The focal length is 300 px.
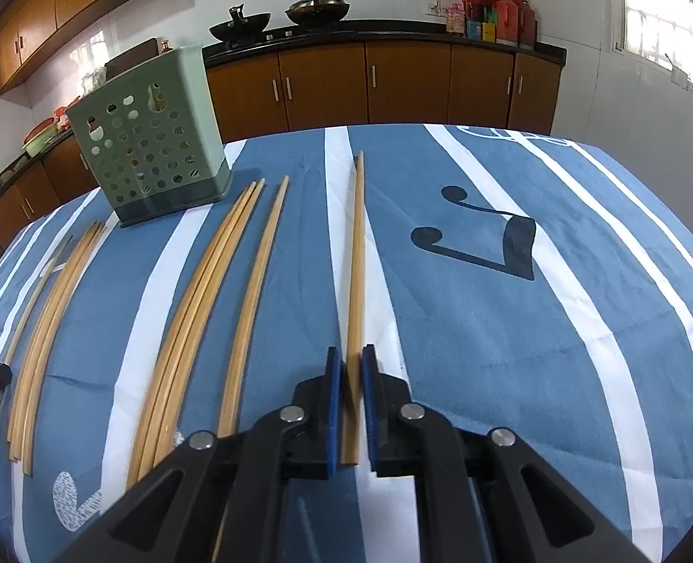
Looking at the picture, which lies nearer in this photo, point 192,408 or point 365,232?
point 192,408

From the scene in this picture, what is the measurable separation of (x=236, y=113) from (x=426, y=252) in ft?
4.35

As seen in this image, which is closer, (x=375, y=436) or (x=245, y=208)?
(x=375, y=436)

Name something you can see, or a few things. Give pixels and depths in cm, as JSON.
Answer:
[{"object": "green holder", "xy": [148, 150], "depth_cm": 18.9}]

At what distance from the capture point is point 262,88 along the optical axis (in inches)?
41.83

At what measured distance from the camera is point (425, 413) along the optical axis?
0.08 meters

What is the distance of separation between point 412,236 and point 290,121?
1278 mm

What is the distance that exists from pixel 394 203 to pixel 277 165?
0.14m

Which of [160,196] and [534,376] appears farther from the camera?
[160,196]

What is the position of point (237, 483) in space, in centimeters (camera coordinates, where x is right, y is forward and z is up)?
(-2.4, 5.0, -4.4)

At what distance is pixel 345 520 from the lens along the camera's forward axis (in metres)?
0.08

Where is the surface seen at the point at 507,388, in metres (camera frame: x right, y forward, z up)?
(0.073, 0.113, -0.049)

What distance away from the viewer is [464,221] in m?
0.20

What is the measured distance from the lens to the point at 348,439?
0.10 meters

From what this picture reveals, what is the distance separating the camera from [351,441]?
104 mm

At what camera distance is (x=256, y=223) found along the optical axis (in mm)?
210

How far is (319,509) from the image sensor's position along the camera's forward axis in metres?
0.09

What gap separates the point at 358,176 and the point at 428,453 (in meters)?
0.22
